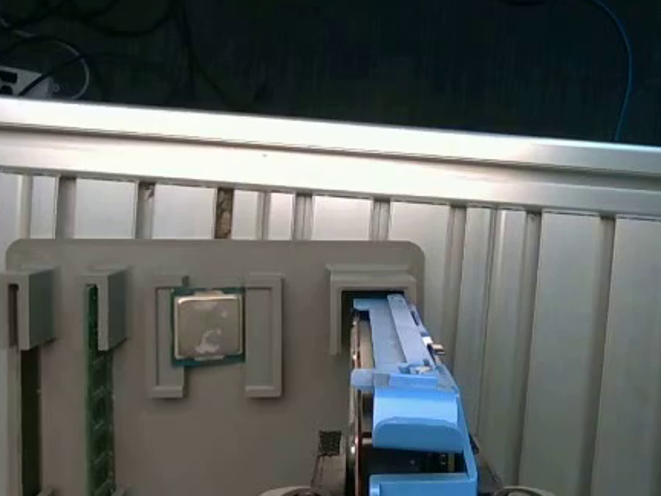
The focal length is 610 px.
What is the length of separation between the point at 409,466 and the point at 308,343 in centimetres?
19.0

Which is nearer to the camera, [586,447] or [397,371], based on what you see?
[397,371]

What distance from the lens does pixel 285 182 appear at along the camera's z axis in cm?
31.0

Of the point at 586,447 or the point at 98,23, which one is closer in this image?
the point at 586,447

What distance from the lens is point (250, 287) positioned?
297mm

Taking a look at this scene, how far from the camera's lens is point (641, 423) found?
0.315 m

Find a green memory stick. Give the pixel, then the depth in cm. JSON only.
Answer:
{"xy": [100, 397], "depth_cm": 29.4}

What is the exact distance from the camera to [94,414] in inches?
11.36

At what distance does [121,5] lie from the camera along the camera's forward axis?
3.664ft

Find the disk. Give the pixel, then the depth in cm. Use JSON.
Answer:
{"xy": [410, 412], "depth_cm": 12.1}

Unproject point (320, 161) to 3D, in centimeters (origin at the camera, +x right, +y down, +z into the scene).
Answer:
(-0.5, -4.4, 30.9)

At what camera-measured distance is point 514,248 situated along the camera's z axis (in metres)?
0.310

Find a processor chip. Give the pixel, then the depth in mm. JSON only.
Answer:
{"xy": [205, 325], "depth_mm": 298}

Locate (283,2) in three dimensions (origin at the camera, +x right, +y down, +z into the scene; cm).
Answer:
(-8.6, -45.4, 110.6)

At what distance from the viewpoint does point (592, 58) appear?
1103 mm

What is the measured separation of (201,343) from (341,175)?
0.108 meters

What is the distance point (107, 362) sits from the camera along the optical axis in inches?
11.91

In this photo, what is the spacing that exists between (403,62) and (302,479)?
3.070 feet

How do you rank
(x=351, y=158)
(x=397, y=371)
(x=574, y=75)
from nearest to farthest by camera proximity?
1. (x=397, y=371)
2. (x=351, y=158)
3. (x=574, y=75)

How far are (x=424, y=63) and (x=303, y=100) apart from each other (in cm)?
23.6

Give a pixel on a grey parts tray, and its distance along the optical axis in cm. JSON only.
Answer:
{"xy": [190, 458], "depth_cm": 31.3}
